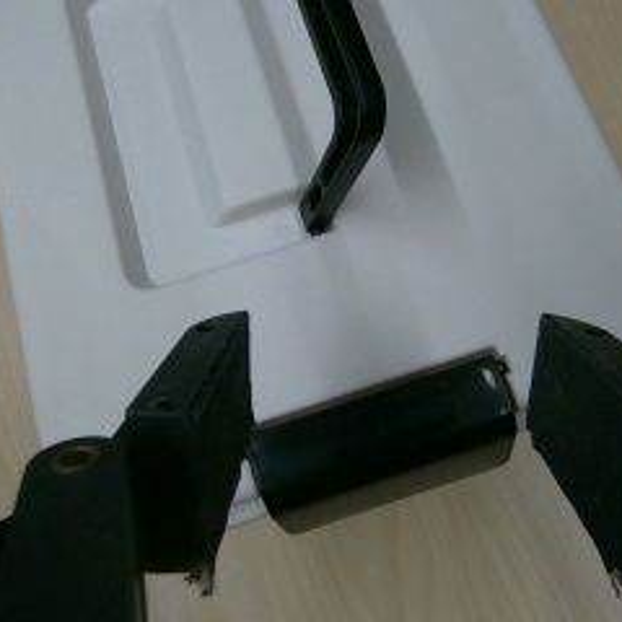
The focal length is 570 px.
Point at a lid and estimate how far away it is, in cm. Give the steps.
Position in the image: (462, 218)
Edges: (3, 223), (614, 166)
Apparent span = sqrt((614 - 3)**2 + (223 - 166)**2) = 614 px
True span ~ 17.5 cm
Distance from the camera = focal length * true span / apparent span = 570 * 17.5 / 614 = 16.2 cm
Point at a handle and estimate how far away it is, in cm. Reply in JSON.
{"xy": [351, 117], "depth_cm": 12.5}
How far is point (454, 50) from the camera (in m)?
0.170
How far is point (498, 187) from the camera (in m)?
0.158
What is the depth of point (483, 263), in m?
0.152
